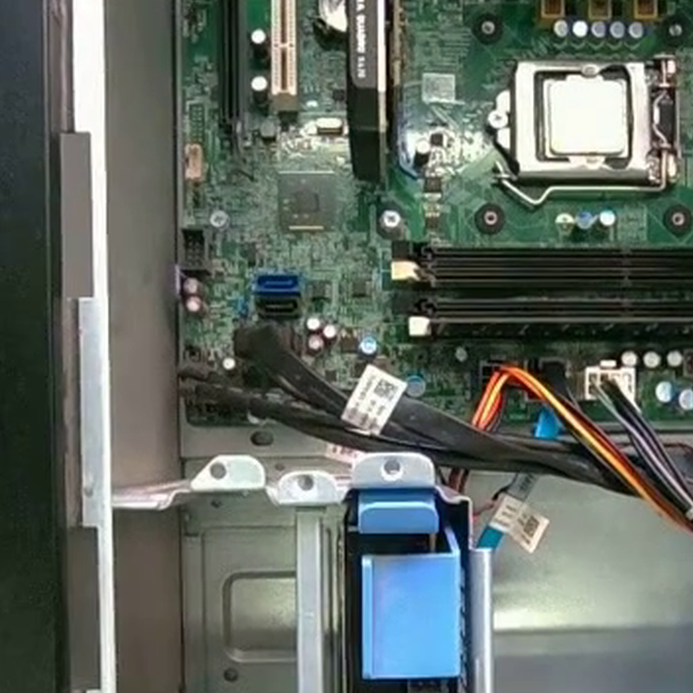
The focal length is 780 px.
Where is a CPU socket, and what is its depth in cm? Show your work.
Location: (575, 121)
Edges: (491, 128), (676, 123)
Size in the image = sqrt((676 - 491)^2 + (128 - 123)^2) = 185 px
Actual size ≈ 7.4 cm
Distance = focal length * actual size / size in the image = 780 * 7.4 / 185 = 31.2 cm
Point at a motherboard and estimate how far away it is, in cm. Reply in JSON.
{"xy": [449, 180], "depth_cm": 30.3}
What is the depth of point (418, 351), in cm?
30.2
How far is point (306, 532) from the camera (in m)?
0.17
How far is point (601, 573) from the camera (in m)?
0.33
